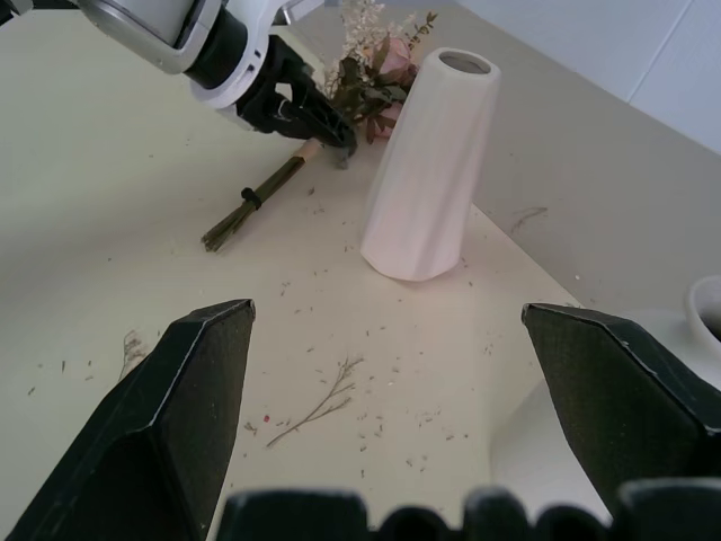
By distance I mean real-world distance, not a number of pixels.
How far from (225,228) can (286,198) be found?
64 mm

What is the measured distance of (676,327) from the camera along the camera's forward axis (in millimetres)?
147

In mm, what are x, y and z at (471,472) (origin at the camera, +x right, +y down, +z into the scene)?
(59, 106, 229)

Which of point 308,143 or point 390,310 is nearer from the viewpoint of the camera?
point 390,310

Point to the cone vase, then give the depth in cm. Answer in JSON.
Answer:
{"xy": [429, 169], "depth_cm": 25.5}

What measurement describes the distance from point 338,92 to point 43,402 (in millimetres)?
301

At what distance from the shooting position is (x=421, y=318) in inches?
11.60

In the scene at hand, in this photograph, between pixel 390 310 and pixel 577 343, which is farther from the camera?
pixel 390 310

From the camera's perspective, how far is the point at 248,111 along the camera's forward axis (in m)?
0.300

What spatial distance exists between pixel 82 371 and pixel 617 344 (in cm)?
25.2

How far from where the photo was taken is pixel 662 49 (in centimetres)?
55.8

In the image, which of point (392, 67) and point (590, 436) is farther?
point (392, 67)

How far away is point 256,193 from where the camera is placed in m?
0.329

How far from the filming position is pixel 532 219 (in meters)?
0.388

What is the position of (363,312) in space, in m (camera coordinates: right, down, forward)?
(0.004, 0.029, 0.290)

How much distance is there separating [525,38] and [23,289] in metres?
0.750

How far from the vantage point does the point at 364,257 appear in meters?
0.316

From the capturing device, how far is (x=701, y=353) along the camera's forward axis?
0.137 m
